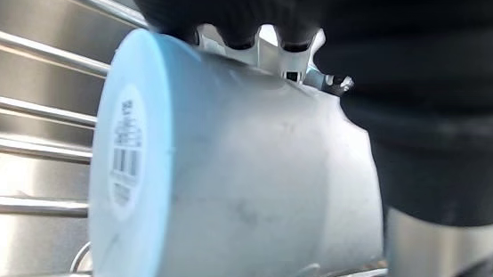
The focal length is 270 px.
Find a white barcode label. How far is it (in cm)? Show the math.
Pixel: (128, 137)
Edges: (124, 217), (130, 86)
Span in the image = sqrt((130 - 124)^2 + (217 - 86)^2) = 131 px
Actual span: about 4.2 cm
Distance = focal length * actual span / span in the image = 270 * 4.2 / 131 = 8.7 cm
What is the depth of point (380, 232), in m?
0.111
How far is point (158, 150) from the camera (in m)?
0.071
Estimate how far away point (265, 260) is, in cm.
8.5
